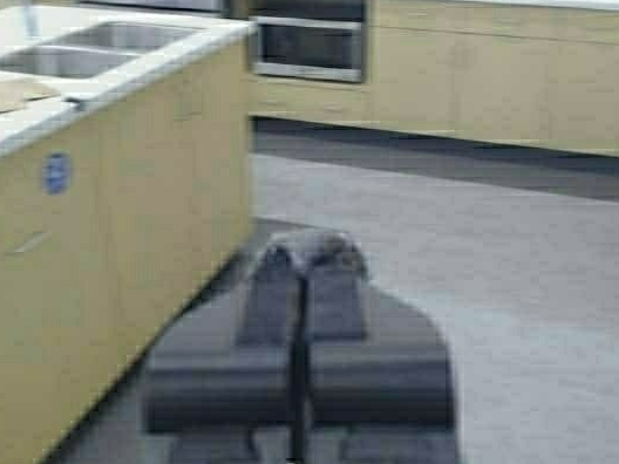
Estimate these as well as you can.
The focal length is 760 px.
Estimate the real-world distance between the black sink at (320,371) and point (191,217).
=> Not in frame
Point (307,67) is how far from the camera?
=> 3.4 metres
Find an island and give the pixel.
=> (82,222)
What depth would a depth sensor at the camera report for the sink at (82,39)?
=> 2.1 metres
